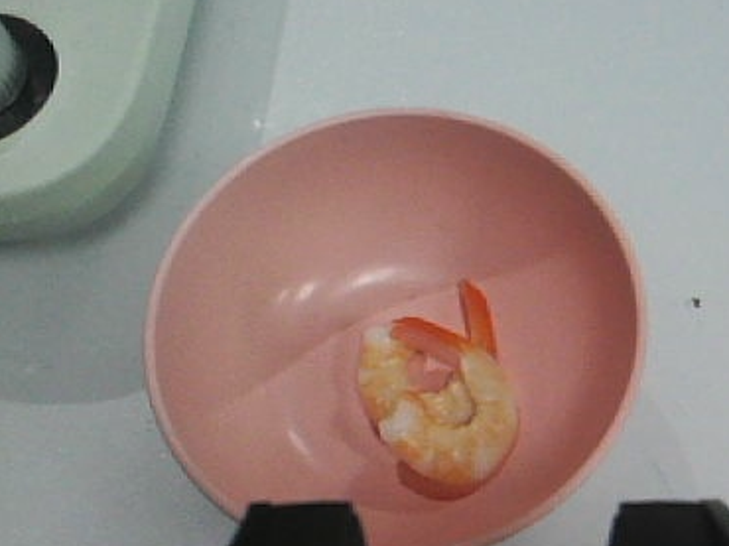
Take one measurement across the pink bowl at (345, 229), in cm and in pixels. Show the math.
True span ≈ 13.4 cm
Edges: (165, 254), (628, 406)
Apparent span = √((628 - 165)² + (406 - 254)²) = 487 px
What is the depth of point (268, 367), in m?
0.303
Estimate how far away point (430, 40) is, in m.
0.381
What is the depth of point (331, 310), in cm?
31.7
